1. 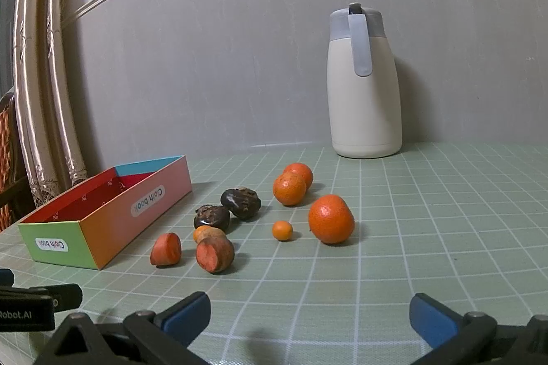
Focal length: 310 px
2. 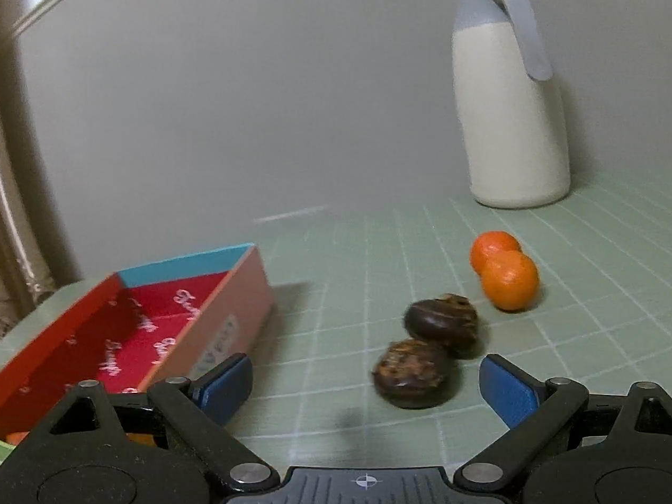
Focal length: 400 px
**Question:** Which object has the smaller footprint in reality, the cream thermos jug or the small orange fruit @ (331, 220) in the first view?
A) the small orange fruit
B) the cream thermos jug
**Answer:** A

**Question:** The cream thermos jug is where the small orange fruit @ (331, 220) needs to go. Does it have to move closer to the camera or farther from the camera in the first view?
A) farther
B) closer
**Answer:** A

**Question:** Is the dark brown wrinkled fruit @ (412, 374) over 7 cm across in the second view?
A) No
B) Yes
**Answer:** A

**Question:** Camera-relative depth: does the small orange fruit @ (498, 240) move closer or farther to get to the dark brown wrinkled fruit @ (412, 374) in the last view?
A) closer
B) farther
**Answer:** A

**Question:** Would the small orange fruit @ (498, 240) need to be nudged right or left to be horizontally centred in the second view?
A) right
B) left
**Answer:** B

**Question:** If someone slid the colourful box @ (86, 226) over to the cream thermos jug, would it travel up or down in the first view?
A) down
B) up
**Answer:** B

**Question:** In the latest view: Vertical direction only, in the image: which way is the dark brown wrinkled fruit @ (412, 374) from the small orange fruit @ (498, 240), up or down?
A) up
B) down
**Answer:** B

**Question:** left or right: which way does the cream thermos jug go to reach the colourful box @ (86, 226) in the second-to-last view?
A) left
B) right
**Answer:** A

